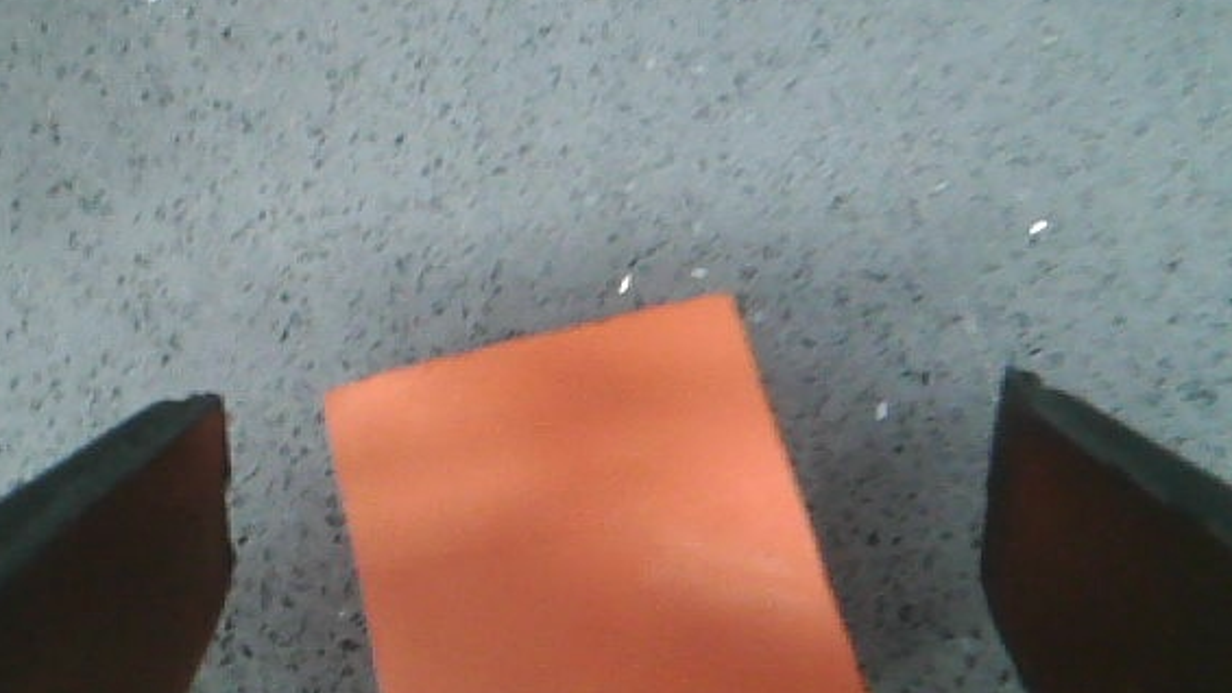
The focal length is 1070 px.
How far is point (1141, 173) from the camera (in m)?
0.241
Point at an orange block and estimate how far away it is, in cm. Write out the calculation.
Location: (600, 606)
Edges: (371, 627), (811, 525)
Apparent size = √((811 − 371)² + (627 − 525)²) = 452 px
Real size ≈ 5.7 cm
Distance from the camera = focal length × real size / apparent size = 1070 × 5.7 / 452 = 13.5 cm
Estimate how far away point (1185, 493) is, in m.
0.076
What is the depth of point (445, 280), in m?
0.215
